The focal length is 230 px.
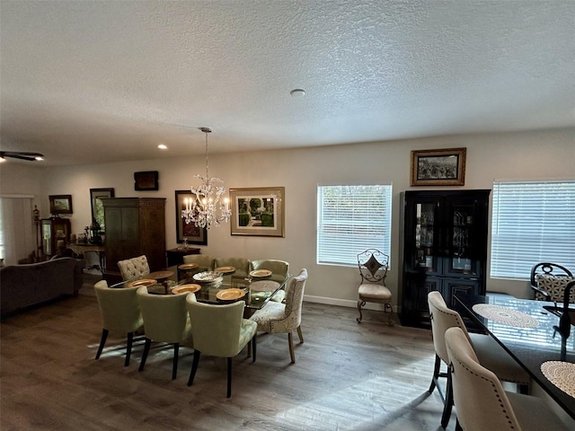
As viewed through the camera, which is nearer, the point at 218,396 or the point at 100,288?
the point at 218,396

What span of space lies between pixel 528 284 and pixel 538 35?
11.2 ft

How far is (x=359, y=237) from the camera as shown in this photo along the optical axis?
13.1 ft

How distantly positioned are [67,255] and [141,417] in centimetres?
603

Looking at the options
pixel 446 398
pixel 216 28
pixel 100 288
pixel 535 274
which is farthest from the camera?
pixel 535 274

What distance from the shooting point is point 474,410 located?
1202 millimetres

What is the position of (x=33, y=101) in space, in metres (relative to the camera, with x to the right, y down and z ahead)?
(-2.48, -1.12, 2.25)

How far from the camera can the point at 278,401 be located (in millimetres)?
2064

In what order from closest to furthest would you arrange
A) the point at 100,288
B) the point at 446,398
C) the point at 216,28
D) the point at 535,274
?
the point at 216,28, the point at 446,398, the point at 100,288, the point at 535,274

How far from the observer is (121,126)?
3002 millimetres

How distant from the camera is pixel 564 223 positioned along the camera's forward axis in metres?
3.15

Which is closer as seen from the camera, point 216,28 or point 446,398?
point 216,28

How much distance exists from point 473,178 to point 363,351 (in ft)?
9.62

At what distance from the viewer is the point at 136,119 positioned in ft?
9.12

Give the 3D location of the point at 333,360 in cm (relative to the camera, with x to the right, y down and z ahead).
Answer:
(53, 165, 262)

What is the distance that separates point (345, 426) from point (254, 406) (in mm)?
773

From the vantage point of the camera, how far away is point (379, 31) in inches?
52.2

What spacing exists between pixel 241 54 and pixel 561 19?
1.80 metres

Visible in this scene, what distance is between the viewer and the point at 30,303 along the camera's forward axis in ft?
12.4

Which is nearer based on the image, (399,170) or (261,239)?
(399,170)

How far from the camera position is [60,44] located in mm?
1437

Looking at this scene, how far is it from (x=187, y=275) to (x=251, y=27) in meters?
3.01

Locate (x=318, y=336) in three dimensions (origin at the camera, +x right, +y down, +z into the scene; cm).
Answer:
(42, 163, 310)
